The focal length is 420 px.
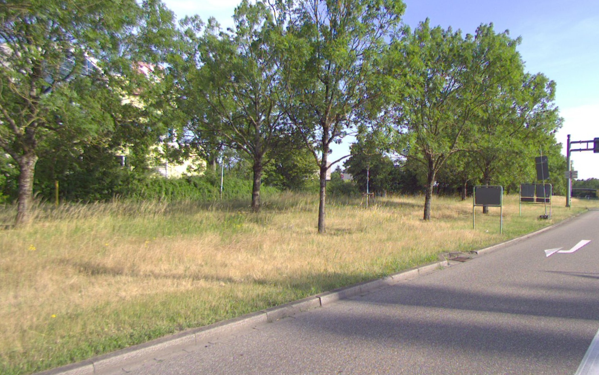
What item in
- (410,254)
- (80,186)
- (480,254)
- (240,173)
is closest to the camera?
(410,254)

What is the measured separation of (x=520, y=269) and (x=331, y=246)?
422 cm

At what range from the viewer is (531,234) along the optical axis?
14.9 metres

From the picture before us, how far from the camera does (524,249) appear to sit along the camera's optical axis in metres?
11.0

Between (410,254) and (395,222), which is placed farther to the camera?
(395,222)

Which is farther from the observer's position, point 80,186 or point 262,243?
point 80,186

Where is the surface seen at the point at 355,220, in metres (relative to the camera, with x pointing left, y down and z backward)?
(-2.21, 1.27, -16.66)

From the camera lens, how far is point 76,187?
27.0 m

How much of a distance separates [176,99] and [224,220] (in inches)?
287

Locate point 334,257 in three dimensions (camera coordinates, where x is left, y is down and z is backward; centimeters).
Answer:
(-76, 142, -891)

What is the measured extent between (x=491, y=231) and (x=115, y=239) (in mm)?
11249

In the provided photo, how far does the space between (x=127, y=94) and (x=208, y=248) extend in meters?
6.62

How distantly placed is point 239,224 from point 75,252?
4.50 m

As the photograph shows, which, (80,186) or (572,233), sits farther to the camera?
(80,186)

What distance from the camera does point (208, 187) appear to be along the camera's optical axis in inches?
1327

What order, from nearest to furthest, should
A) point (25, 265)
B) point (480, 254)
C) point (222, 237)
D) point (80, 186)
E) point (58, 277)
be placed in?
point (58, 277) → point (25, 265) → point (480, 254) → point (222, 237) → point (80, 186)

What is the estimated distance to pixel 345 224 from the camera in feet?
53.7

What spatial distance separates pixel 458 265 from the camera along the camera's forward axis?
8763 millimetres

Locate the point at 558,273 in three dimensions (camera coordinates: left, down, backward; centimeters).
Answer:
(-479, 153, -760)

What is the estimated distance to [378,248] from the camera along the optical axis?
32.3 feet

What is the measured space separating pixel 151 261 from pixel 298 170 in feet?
103

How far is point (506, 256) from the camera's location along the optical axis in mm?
9924

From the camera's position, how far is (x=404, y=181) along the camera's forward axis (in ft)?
181
